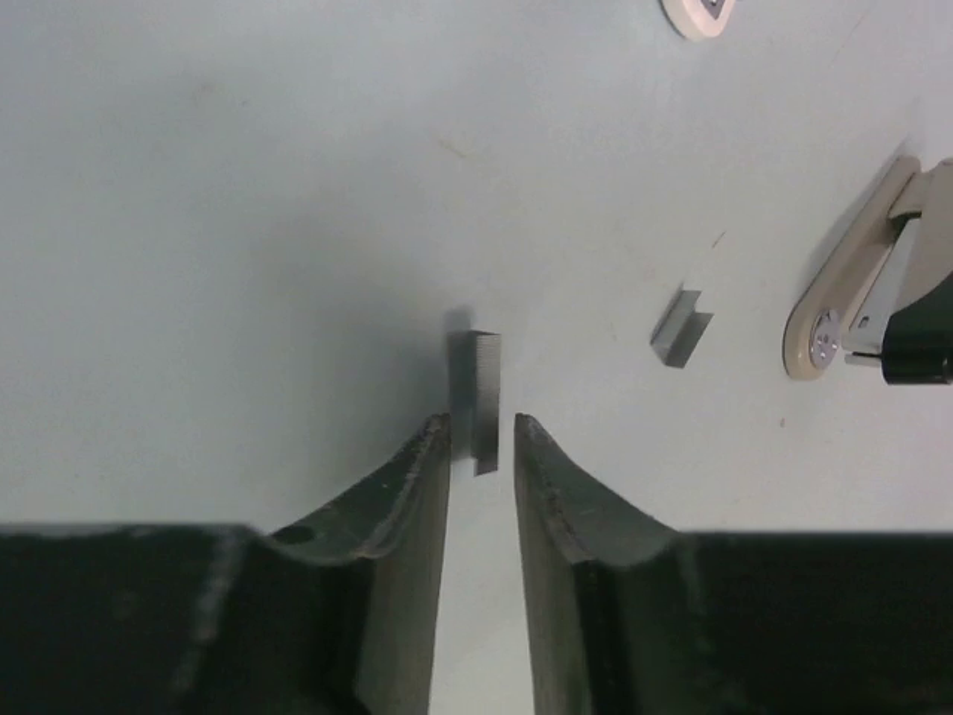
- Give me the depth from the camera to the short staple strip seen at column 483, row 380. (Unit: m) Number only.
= 0.15
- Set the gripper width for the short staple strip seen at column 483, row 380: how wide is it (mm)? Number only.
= 13
